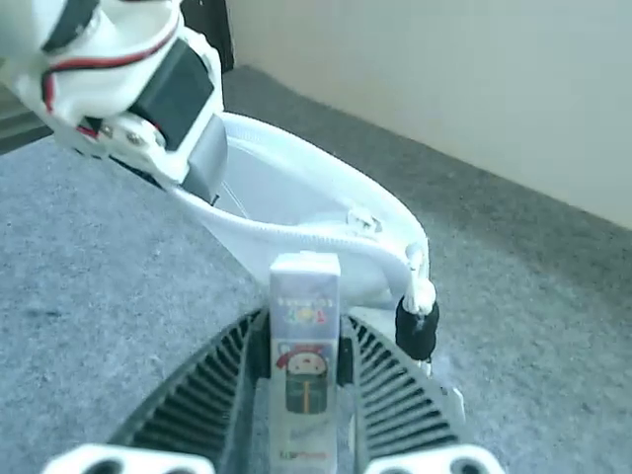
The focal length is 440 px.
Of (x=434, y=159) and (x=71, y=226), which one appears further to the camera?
(x=434, y=159)

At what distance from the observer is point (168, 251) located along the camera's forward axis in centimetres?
41.5

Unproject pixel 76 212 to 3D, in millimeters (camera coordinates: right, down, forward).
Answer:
(-259, -26, 461)

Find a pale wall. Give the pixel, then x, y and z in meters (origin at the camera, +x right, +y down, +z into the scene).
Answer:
[444, 80], at (0.126, -0.170, 0.484)

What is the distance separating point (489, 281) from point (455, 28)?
256mm

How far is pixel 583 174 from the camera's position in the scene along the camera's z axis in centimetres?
43.0

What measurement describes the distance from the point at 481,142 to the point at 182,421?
47.0 centimetres

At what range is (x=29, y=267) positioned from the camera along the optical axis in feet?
1.326

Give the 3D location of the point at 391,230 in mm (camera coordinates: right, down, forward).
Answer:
(25, -3, 173)

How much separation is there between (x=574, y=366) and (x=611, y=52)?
255mm

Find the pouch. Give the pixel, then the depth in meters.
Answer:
(297, 202), 0.193 meters

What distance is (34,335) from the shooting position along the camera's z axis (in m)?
0.349

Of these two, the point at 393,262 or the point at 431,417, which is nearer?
the point at 431,417

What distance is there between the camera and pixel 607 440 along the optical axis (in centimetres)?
28.0

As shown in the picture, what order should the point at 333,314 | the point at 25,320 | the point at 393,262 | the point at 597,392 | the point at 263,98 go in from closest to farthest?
the point at 333,314, the point at 393,262, the point at 597,392, the point at 25,320, the point at 263,98

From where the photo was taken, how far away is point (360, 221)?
0.570 ft

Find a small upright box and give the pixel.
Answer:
[304, 290]

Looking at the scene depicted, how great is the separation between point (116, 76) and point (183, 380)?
4.38 inches

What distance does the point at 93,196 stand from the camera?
48.1 centimetres

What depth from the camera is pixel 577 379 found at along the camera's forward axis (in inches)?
12.28
